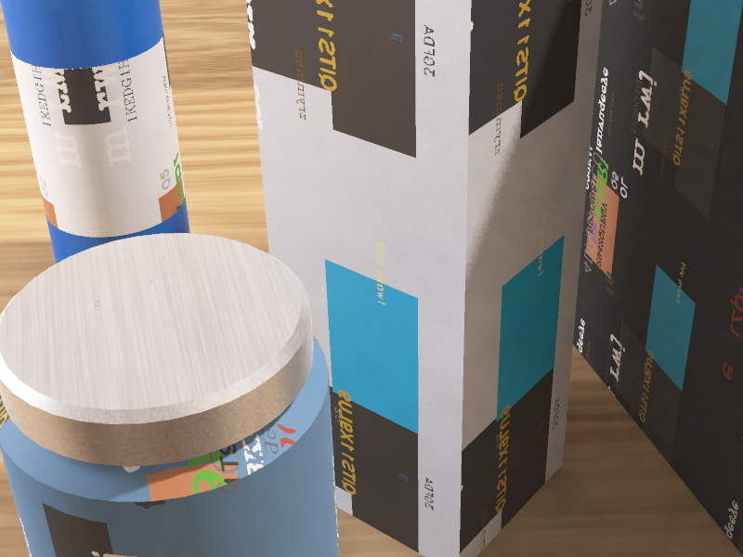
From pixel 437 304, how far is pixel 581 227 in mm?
65

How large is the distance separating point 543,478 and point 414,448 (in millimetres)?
69

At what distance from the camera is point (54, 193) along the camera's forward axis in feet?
1.580

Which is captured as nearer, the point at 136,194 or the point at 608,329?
the point at 608,329

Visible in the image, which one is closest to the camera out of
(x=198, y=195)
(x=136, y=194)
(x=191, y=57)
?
(x=136, y=194)

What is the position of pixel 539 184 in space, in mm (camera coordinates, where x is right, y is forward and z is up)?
(47, 333, 27)

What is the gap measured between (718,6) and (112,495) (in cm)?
21.8

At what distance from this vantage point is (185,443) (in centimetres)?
23.4

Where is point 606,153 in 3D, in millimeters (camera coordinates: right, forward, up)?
(84, 420, 45)

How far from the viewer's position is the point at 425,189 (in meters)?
0.310

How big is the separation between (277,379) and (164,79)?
261 millimetres

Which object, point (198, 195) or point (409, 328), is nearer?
point (409, 328)

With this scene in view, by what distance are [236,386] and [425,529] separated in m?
0.165

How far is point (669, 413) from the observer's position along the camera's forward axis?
414 mm

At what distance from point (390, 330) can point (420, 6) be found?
103 mm

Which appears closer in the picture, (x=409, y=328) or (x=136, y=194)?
(x=409, y=328)

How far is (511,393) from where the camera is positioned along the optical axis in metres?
0.366

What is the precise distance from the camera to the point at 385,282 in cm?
33.8

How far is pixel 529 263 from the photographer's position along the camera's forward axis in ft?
1.133

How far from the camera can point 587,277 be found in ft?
1.495

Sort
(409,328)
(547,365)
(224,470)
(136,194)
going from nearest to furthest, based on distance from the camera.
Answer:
1. (224,470)
2. (409,328)
3. (547,365)
4. (136,194)

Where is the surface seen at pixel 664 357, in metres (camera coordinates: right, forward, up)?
(0.102, 0.409, -0.028)

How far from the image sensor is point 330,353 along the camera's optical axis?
370mm
